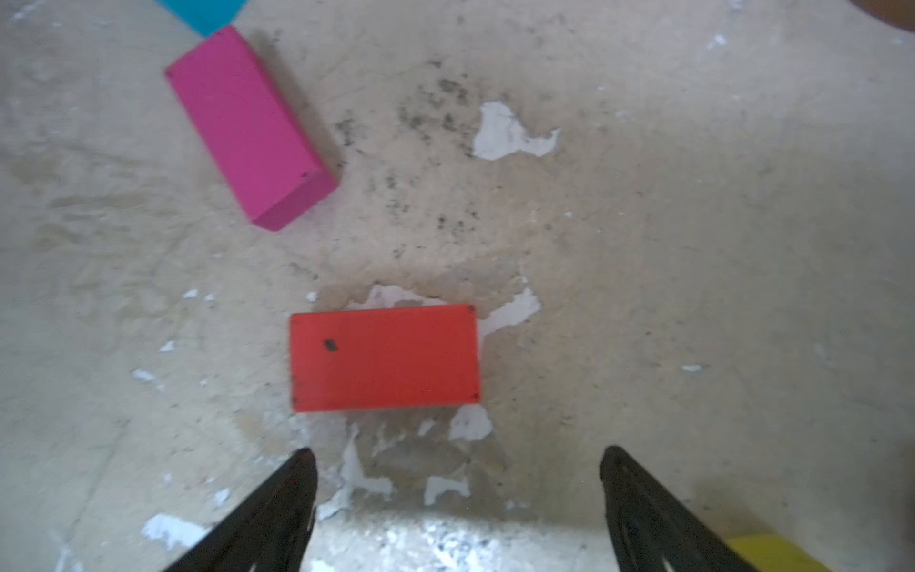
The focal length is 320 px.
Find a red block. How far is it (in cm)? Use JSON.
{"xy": [385, 358], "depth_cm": 10.1}
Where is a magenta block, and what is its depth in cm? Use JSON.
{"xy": [250, 127], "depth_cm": 10.6}
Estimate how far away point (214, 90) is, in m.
0.107
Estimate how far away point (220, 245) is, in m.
0.120
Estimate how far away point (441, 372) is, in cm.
10.0
